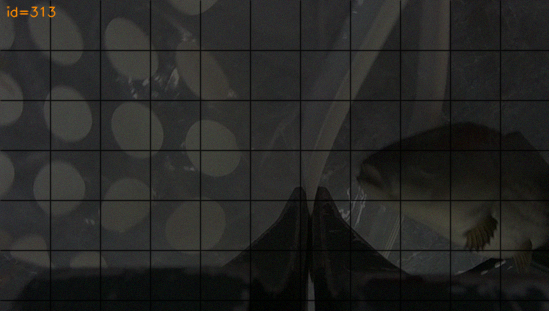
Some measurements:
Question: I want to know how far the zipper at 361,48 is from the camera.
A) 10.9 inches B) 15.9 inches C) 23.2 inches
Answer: A

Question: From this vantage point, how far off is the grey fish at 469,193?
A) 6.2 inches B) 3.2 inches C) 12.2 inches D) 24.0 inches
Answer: A

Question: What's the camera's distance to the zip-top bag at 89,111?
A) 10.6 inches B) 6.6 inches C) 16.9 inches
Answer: A

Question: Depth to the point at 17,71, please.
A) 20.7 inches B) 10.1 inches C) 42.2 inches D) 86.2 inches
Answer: B

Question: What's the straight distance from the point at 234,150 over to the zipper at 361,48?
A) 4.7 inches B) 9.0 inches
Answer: A

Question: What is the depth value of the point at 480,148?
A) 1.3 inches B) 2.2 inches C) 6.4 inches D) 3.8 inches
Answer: C

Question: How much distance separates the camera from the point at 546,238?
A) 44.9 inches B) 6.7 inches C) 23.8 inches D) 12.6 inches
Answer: B

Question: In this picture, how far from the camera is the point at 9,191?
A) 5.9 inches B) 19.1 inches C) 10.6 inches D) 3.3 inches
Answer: C

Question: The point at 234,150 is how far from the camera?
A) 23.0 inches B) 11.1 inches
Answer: B

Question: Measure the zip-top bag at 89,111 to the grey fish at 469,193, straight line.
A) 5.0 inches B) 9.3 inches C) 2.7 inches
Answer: B

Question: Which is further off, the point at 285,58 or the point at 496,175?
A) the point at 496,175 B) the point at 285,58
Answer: B

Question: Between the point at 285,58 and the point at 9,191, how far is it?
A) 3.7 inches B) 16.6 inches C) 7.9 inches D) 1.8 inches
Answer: C

